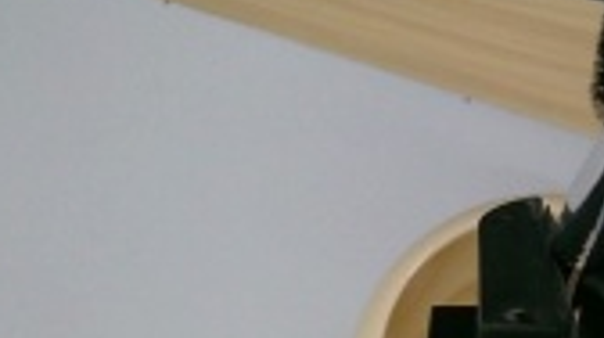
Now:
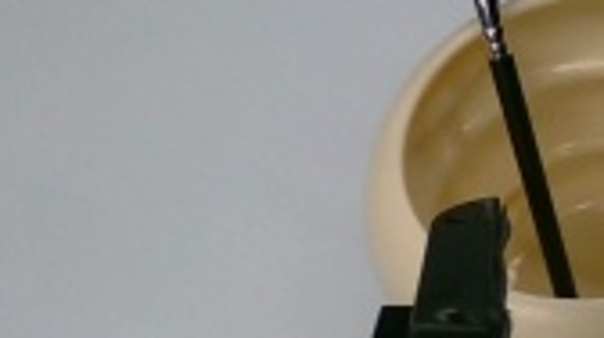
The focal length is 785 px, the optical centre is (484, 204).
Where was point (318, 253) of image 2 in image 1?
out of view
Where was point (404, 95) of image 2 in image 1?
[379, 300]
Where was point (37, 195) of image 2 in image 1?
[26, 289]
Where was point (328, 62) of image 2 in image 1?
[303, 172]
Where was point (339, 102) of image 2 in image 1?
[313, 214]
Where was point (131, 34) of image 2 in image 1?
[113, 126]
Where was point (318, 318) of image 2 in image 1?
out of view
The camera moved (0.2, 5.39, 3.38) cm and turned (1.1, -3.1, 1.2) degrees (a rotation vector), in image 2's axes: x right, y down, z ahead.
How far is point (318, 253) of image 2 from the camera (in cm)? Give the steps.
In image 1: out of view, so can't triangulate
Depth ~ 27.9 cm
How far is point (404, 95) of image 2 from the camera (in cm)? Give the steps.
In image 1: (379, 300)
Lens distortion: small
Without the rotation = (379, 300) rotated by (-1.1, 3.1, -1.2) degrees = (424, 316)
Parallax in y = 316 - 95 = 221 px
Pixels from centre = 316 - 204 = 112 px
Depth = (focal length * move down - pixels from centre * move ahead) / parallax = (785 * 5.39 - 112 * 3.38) / 221 = (4231.15 - 378.56) / 221 = 3852.59 / 221 = 17.4 cm
